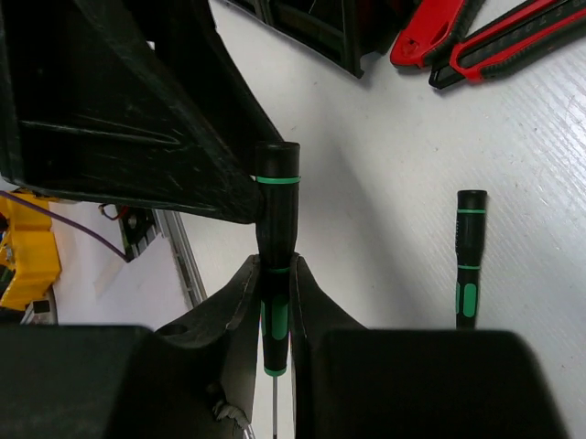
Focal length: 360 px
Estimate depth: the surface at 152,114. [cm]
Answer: 11.7 centimeters, roughly.
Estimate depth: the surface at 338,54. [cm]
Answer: 26.6 centimeters, roughly.
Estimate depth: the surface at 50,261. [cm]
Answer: 76.7 centimeters, roughly.
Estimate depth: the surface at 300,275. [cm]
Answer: 11.7 centimeters, roughly.
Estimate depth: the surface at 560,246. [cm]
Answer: 20.0 centimeters, roughly.
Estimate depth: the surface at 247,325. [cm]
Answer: 9.0 centimeters, roughly.
